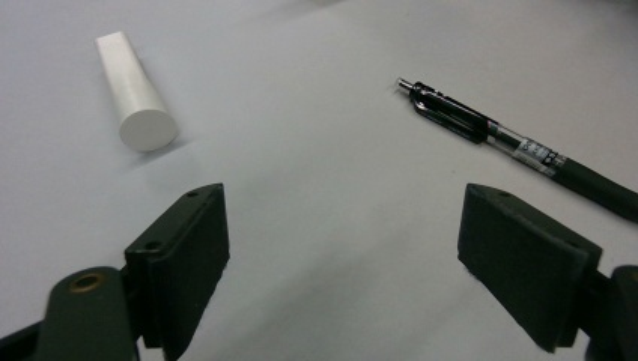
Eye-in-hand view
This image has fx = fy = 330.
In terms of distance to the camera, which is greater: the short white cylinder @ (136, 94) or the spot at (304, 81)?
spot at (304, 81)
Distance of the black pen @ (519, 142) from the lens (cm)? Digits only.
16.7
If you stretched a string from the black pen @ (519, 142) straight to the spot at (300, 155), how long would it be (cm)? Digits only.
11.4
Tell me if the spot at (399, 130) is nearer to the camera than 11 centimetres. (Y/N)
N.
